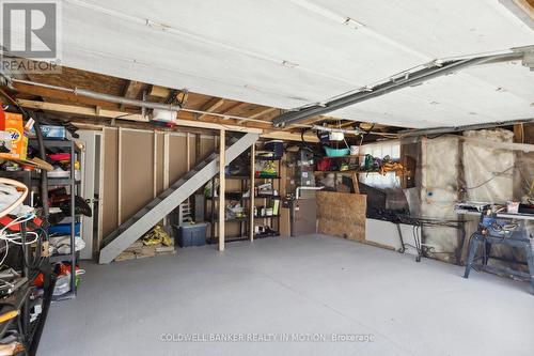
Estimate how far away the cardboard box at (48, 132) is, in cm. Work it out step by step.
Edges: (31, 131), (66, 133)
Physical size ≈ 36.0 cm
Size in pixels = √((66 − 31)² + (133 − 131)²) = 35 px
Focal length ≈ 270 px
Distance from the camera = focal length × physical size / size in pixels = 270 × 36.0 / 35 = 277.7 cm
